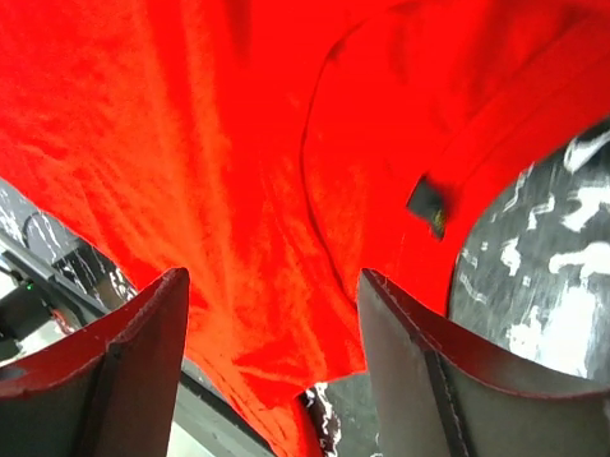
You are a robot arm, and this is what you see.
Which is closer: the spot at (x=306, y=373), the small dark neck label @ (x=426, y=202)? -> small dark neck label @ (x=426, y=202)
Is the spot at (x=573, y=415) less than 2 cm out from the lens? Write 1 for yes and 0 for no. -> 0
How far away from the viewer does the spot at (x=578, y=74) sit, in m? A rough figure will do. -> 0.13
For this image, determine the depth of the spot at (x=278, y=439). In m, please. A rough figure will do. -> 0.38
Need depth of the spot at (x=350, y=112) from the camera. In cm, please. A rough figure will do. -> 18
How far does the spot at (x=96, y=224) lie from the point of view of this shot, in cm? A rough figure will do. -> 40
